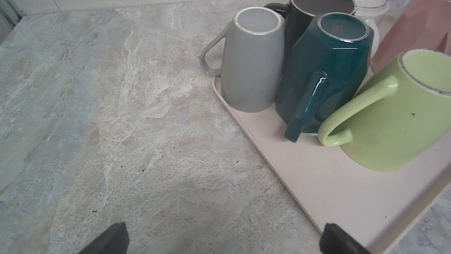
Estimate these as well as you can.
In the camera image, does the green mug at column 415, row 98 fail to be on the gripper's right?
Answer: no
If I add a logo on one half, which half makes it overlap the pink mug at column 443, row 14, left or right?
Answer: right
